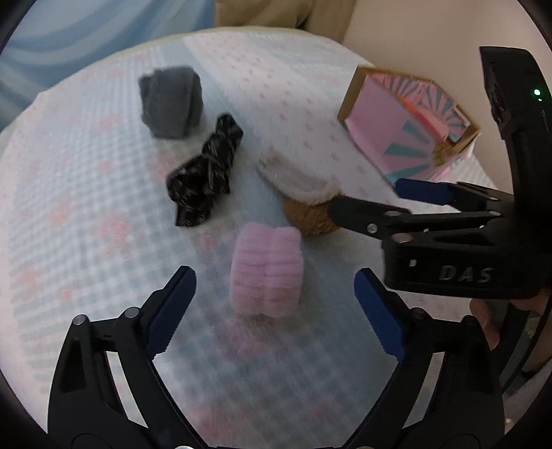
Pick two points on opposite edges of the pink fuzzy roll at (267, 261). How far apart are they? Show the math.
Actual size ≈ 5.8 cm
Opposite edges: (262, 313), (271, 227)
Apparent size = √((271 − 262)² + (313 − 227)²) = 86 px
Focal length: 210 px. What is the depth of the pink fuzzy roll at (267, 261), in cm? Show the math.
Distance from the camera = focal length × actual size ÷ apparent size = 210 × 5.8 ÷ 86 = 14.2 cm
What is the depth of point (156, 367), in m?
0.102
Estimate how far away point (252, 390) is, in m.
0.108
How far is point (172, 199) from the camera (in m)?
0.158
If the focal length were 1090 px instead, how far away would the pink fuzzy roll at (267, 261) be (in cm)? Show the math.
Distance from the camera = focal length × actual size ÷ apparent size = 1090 × 5.8 ÷ 86 = 73.5 cm
